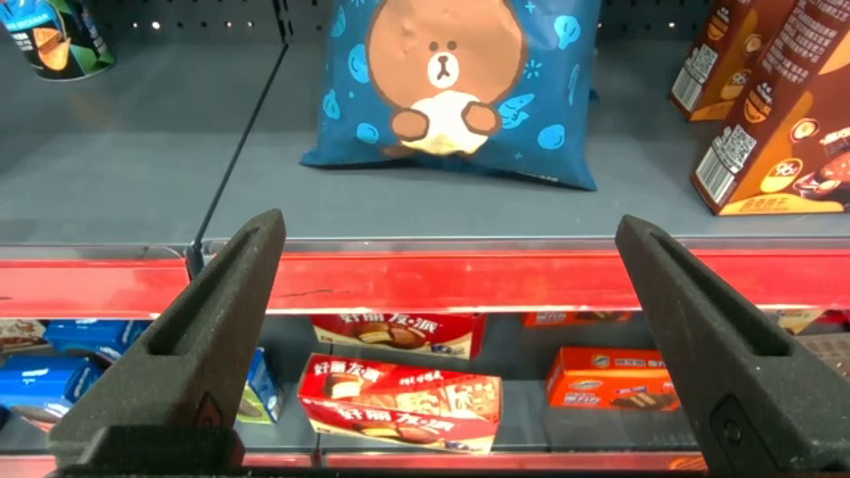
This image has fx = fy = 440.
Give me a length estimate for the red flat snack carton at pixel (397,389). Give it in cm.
Physically, the red flat snack carton at pixel (397,389) is about 25.1 centimetres in length.
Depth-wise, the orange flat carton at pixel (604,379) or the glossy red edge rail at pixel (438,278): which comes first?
From the camera's viewpoint, the closer of the orange flat carton at pixel (604,379) and the glossy red edge rail at pixel (438,278) is the glossy red edge rail.
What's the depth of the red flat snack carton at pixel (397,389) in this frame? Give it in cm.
The camera is separated from the red flat snack carton at pixel (397,389) by 54.5 centimetres.
